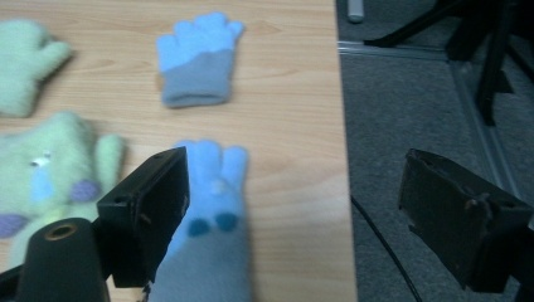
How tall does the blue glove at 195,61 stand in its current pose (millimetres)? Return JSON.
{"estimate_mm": 19}

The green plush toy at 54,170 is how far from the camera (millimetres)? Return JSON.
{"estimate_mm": 183}

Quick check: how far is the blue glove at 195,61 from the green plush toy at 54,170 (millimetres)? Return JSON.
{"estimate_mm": 142}

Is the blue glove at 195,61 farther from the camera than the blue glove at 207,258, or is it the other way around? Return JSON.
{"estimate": "blue glove at 195,61"}

